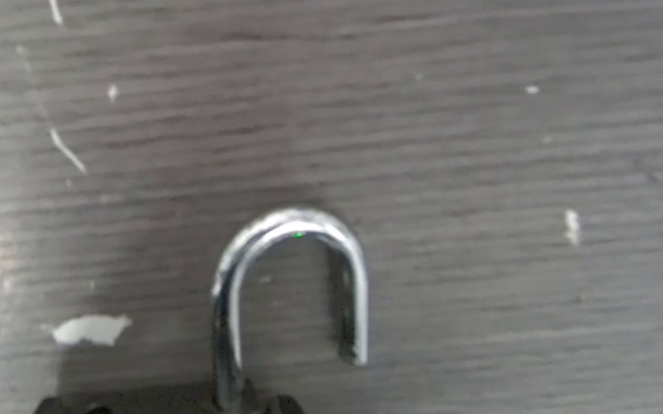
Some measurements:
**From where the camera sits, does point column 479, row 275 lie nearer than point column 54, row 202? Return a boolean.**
False

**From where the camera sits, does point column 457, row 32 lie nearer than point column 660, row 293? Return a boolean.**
True

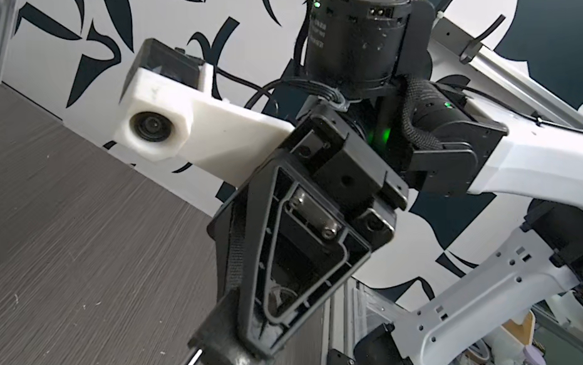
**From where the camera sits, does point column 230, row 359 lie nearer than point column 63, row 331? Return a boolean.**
True

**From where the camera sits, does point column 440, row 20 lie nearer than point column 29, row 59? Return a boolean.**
True

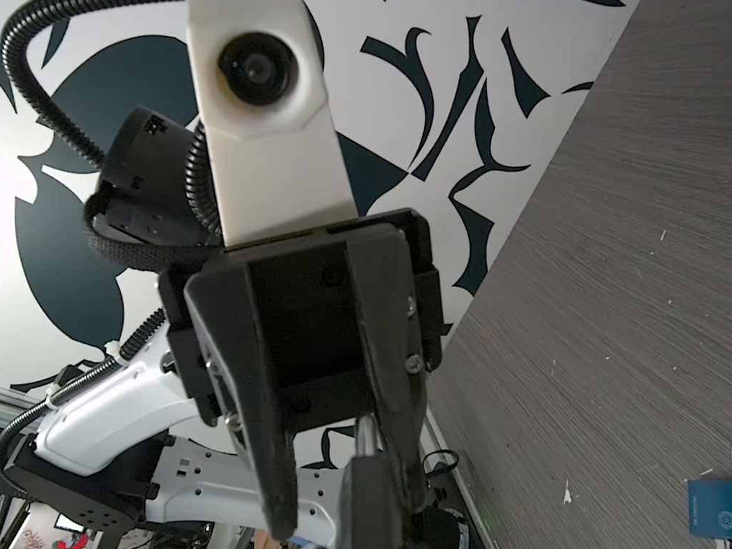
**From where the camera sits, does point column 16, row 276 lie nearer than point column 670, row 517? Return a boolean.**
False

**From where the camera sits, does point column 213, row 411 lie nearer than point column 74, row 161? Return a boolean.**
True

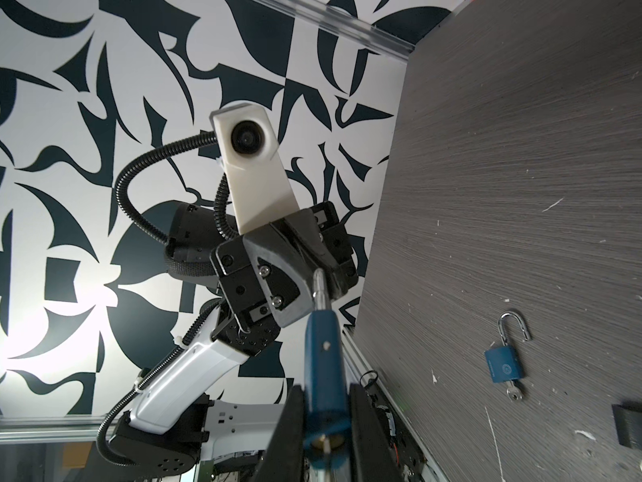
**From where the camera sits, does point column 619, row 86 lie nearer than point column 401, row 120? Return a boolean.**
True

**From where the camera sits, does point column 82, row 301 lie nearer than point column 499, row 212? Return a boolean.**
False

